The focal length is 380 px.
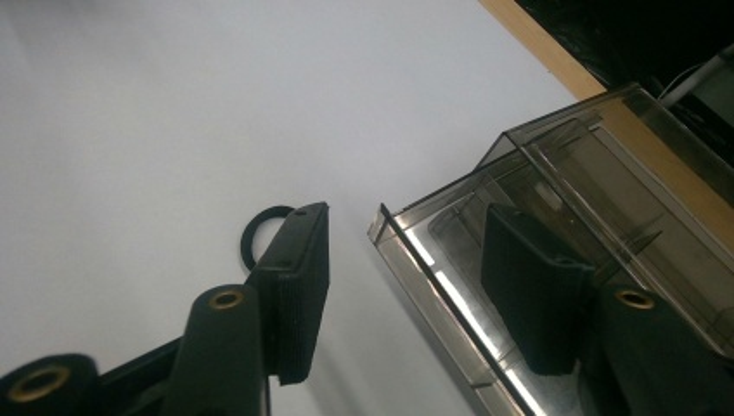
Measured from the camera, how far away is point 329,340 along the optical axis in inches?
8.36

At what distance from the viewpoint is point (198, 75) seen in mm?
285

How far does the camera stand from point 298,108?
0.294m

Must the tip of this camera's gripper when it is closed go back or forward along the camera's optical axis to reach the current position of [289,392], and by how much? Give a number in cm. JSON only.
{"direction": "forward", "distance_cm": 8.2}

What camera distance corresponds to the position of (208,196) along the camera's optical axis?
238mm

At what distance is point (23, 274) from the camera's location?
0.191 m

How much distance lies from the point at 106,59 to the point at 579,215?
32.3 centimetres

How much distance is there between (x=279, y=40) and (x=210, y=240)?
196mm

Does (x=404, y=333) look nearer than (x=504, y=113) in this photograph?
Yes

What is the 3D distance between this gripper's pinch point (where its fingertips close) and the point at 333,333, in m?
0.125

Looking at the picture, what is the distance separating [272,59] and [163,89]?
0.089 metres

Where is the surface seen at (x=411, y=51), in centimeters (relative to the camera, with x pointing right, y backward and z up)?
(4.4, -36.9, 15.4)

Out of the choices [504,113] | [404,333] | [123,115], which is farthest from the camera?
[504,113]

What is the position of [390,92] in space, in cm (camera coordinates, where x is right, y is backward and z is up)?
(2.1, -33.0, 10.1)

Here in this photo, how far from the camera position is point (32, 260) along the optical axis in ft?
0.640

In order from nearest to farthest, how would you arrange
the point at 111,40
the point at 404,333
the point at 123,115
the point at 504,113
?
the point at 404,333
the point at 123,115
the point at 111,40
the point at 504,113

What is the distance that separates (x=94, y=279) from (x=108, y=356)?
1.64 inches

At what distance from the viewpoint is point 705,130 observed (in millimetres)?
1300

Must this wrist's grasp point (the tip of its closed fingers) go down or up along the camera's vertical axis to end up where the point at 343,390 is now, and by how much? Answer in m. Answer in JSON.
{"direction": "down", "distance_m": 0.092}

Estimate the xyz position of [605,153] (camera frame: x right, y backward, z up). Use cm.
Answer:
(16.0, -25.2, 3.6)

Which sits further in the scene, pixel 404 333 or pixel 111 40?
pixel 111 40

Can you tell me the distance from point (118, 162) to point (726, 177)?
1.221 feet

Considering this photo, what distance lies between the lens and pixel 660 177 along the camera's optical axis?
0.242 m

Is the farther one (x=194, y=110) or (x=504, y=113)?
(x=504, y=113)

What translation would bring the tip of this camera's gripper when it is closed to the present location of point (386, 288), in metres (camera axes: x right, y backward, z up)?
(0.004, -0.124, -0.044)

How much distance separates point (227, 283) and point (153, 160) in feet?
0.320

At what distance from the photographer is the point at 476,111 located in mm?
347
